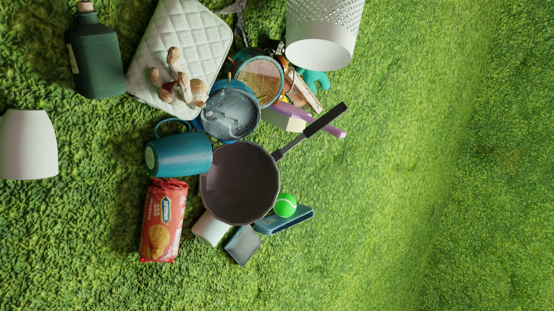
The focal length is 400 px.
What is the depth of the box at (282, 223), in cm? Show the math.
Edge pixels: (256, 231), (311, 207)
Actual size ≈ 16.5 cm
Size in the image = sqrt((311 - 256)^2 + (231 - 207)^2) = 60 px
Distance = focal length * actual size / size in the image = 400 * 16.5 / 60 = 110.0 cm
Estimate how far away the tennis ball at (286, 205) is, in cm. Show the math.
Edge pixels: (284, 193), (284, 217)
Actual size ≈ 6.6 cm
Size in the image = 217 - 193 = 24 px
Distance = focal length * actual size / size in the image = 400 * 6.6 / 24 = 110.0 cm
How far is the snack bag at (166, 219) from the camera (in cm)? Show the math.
Edge pixels: (169, 178), (156, 261)
Actual size ≈ 16.3 cm
Size in the image = sqrt((169 - 156)^2 + (261 - 178)^2) = 84 px
Distance = focal length * actual size / size in the image = 400 * 16.3 / 84 = 77.6 cm
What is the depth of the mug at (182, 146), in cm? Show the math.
Edge pixels: (144, 150), (212, 150)
Actual size ≈ 12.7 cm
Size in the image = 212 - 144 = 68 px
Distance = focal length * actual size / size in the image = 400 * 12.7 / 68 = 74.7 cm
